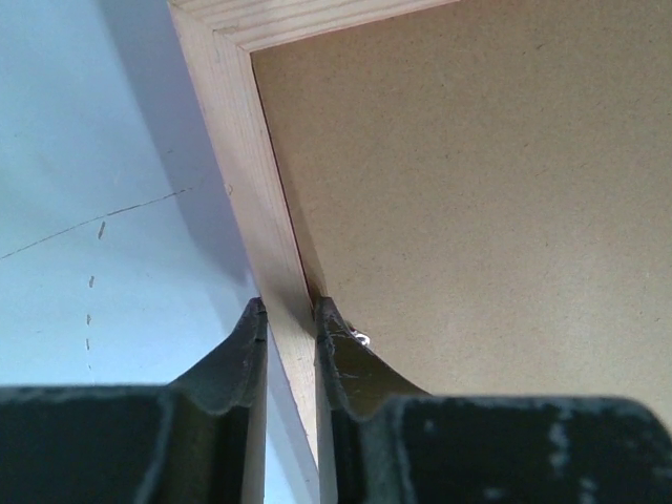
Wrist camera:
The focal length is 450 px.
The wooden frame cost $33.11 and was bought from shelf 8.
side-to-side offset of the pale wood rail at (235, 138) from fingertips
Answer: Just about 16 millimetres to the left.
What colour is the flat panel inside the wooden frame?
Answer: Brown
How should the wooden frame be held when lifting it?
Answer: Grip it firmly by its edge
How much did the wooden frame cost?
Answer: The wooden frame cost $33.11.
Range to the pale wood rail at (235, 138)?
Answer: Approximately 125 millimetres.
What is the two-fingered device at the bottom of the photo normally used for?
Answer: Gripping and picking up objects
